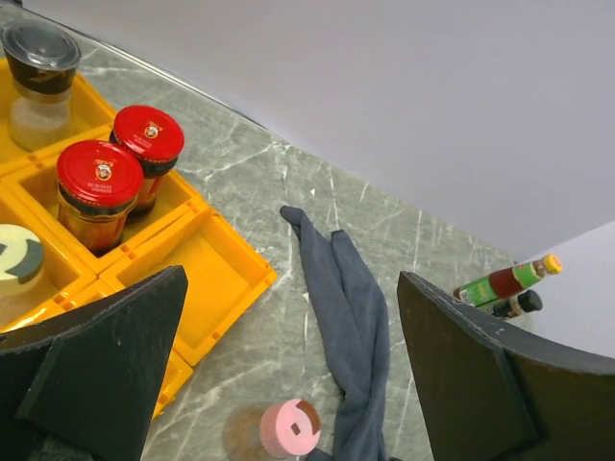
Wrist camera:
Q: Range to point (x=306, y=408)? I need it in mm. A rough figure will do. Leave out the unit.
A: 345
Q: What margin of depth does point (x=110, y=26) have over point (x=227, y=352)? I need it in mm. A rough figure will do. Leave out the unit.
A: 112
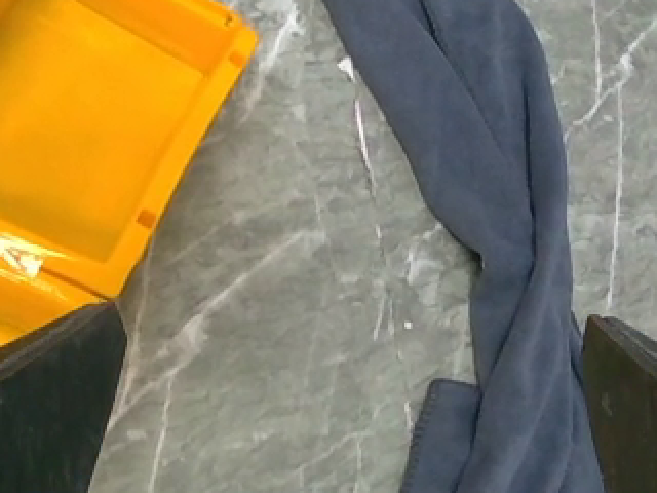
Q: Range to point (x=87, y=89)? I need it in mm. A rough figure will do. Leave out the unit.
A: 414
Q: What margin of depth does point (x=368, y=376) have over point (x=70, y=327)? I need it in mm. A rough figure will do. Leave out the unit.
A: 302
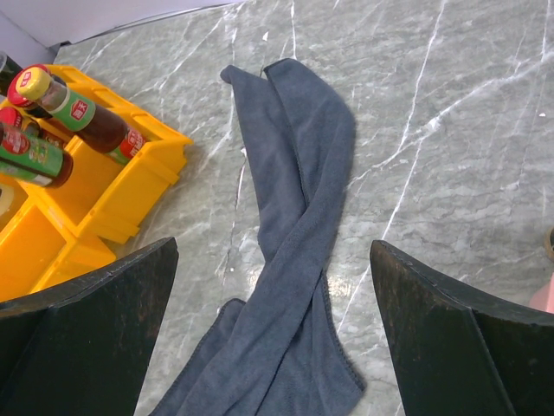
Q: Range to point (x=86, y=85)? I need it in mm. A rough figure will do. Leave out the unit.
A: 543
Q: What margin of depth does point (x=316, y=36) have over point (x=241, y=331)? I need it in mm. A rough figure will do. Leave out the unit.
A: 142
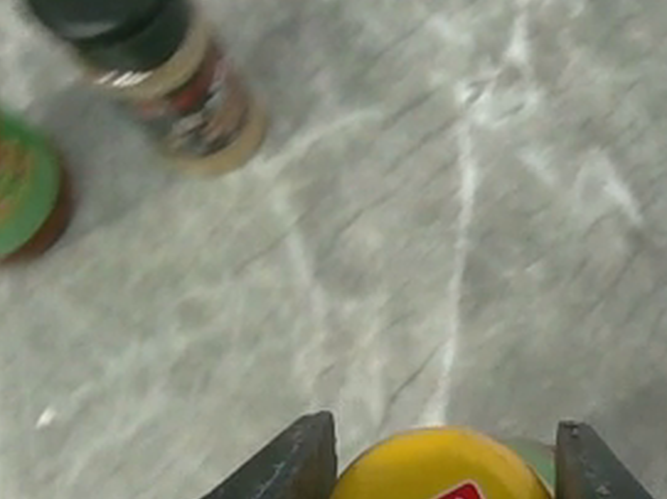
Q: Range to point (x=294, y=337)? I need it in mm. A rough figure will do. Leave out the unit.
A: 331
